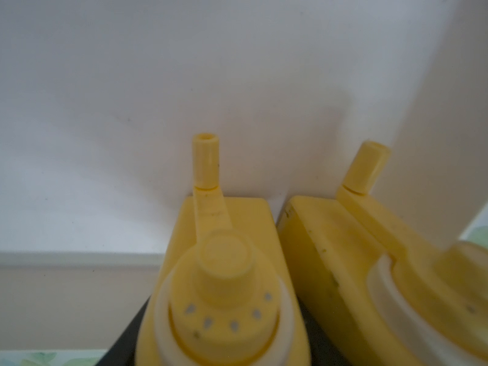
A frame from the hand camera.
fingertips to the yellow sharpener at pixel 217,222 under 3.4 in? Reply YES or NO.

YES.

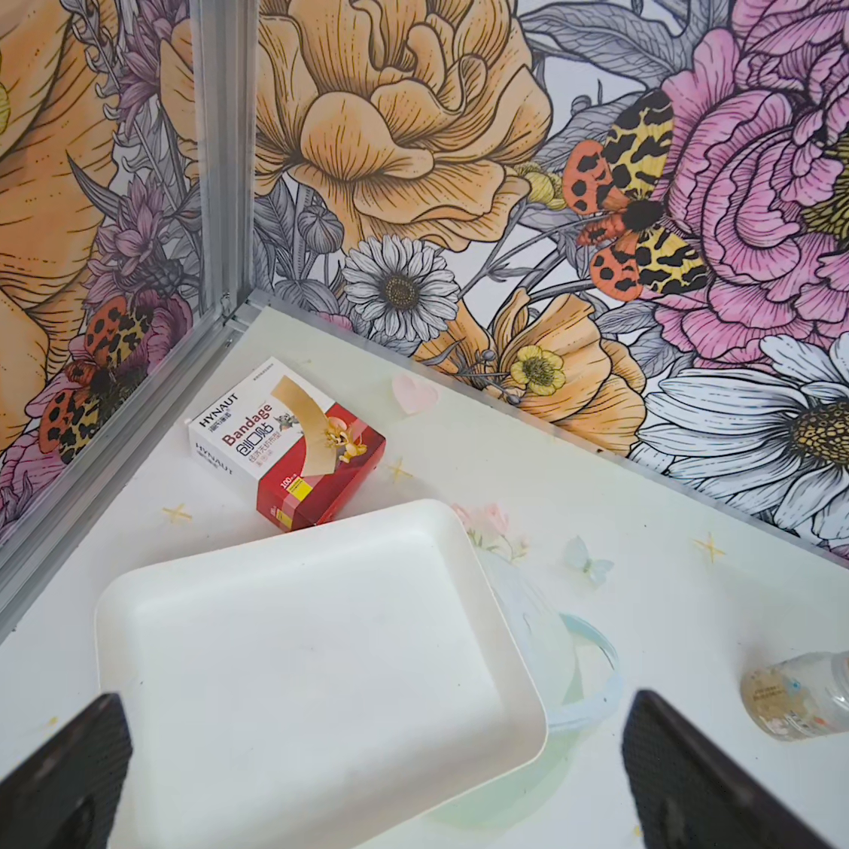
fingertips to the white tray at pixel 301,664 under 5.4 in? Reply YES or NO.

NO.

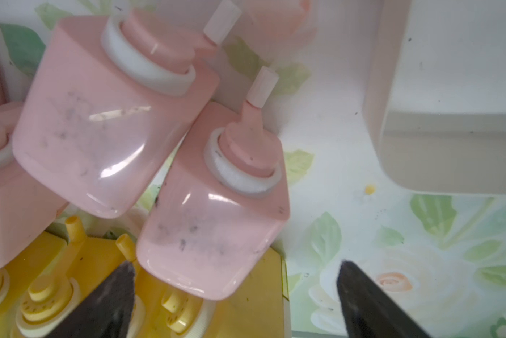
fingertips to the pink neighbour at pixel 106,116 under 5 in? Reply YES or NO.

YES.

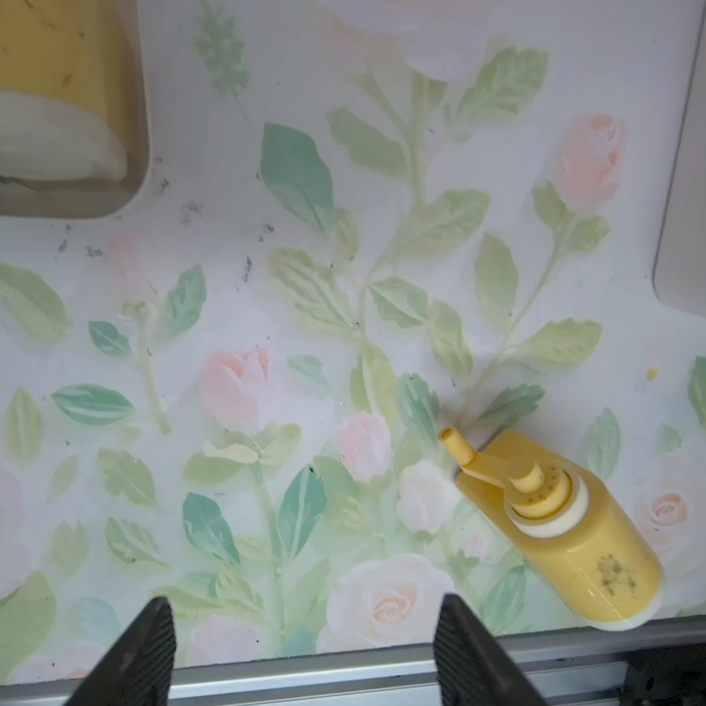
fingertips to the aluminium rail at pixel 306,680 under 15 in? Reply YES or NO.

YES.

